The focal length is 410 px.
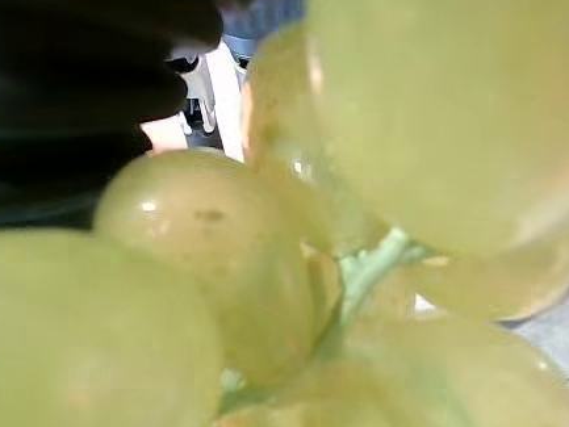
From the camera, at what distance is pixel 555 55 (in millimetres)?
73

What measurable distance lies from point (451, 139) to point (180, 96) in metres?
0.046

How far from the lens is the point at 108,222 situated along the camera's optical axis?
2.53 inches

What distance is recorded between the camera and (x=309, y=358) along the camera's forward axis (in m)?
0.069

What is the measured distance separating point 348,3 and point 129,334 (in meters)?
0.065

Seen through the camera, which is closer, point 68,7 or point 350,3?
point 68,7

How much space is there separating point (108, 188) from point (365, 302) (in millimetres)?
47

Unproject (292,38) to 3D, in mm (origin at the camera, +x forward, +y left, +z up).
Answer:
(79, -2, 31)

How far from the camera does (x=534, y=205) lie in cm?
6.9

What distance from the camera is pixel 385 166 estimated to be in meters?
0.068

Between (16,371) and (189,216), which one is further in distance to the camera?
(16,371)

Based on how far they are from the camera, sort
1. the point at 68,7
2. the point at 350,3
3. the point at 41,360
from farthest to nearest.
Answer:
the point at 41,360, the point at 350,3, the point at 68,7

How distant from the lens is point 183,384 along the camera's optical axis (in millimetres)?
60

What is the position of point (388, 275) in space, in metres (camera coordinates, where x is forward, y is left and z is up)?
(0.074, -0.019, -0.011)

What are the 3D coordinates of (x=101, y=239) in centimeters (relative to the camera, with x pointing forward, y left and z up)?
(6.6, 2.8, -0.4)

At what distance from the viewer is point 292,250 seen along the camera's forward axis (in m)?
0.067

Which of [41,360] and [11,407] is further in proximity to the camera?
[41,360]

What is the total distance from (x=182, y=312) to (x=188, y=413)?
0.017 m

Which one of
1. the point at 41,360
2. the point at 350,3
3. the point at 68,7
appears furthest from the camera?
the point at 41,360

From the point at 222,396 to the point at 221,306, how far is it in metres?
0.016

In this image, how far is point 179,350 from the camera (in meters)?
0.060

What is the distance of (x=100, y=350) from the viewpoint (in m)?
0.059
